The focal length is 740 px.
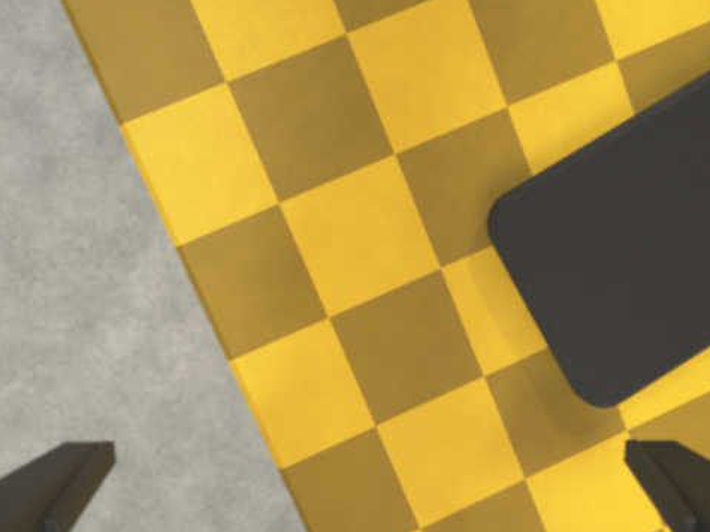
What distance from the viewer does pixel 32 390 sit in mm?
1128

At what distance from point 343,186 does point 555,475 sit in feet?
0.367

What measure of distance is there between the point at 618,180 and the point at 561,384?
0.211 feet

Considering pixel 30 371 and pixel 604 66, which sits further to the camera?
pixel 30 371

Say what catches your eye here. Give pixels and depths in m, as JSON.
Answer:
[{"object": "phone", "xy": [686, 212], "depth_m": 0.216}]

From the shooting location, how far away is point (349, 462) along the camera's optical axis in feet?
0.720

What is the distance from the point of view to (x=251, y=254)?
20.9 centimetres

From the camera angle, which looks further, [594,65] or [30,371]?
[30,371]

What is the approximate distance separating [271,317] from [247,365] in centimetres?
1.5

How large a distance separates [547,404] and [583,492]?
3.2 centimetres

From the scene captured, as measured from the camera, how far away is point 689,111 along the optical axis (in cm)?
21.2

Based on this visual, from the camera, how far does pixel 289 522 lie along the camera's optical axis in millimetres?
1206

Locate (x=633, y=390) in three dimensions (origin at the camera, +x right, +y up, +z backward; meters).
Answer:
(0.084, -0.038, -0.220)

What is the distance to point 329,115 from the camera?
0.207 meters

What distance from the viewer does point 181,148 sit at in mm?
203

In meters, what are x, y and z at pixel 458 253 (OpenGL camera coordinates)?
(0.030, 0.004, -0.216)

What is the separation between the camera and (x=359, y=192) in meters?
0.211
